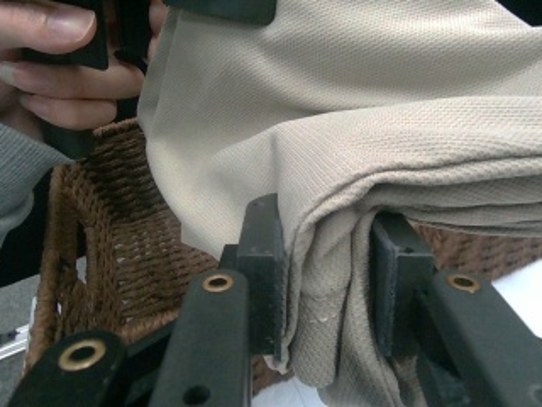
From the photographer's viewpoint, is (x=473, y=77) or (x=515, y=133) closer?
(x=515, y=133)

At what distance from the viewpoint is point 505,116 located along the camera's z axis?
78 millimetres

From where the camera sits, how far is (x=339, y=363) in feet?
0.29

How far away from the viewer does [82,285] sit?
0.25 m

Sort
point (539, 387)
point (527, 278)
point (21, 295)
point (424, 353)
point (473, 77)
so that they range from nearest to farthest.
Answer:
point (539, 387)
point (424, 353)
point (473, 77)
point (527, 278)
point (21, 295)

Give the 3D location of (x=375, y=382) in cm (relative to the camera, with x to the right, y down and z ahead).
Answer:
(2.2, 3.8, 7.7)

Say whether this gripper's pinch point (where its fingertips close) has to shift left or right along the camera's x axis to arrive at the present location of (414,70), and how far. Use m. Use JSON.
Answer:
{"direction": "right", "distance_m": 0.027}

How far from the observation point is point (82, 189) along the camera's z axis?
0.35m

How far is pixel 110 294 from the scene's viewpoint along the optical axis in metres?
0.31

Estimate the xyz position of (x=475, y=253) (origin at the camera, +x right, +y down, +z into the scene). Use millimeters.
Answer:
(149, 36, 262)

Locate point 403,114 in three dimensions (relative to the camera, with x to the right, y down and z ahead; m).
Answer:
(0.032, -0.021, 0.086)

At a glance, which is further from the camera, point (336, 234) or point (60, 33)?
point (60, 33)

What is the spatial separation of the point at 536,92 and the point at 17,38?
0.17 metres

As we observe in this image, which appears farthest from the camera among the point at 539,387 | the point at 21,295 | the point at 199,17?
the point at 21,295

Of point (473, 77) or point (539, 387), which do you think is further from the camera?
point (473, 77)

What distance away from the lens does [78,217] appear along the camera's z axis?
312 mm

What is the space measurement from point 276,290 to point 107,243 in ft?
1.08

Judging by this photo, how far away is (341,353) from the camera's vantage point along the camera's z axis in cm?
8.6

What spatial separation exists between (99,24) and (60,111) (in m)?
0.06

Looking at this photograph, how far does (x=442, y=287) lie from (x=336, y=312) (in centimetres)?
2.5

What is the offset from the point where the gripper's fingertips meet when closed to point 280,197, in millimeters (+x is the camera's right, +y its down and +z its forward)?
(-11, -8, -25)

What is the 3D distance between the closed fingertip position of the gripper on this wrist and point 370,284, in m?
0.03

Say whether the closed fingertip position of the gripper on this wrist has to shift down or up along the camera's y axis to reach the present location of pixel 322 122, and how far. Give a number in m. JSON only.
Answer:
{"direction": "up", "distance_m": 0.027}

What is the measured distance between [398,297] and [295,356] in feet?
0.10

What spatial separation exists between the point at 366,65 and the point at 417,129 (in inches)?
1.22

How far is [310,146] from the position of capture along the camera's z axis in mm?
87

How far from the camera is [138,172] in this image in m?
0.40
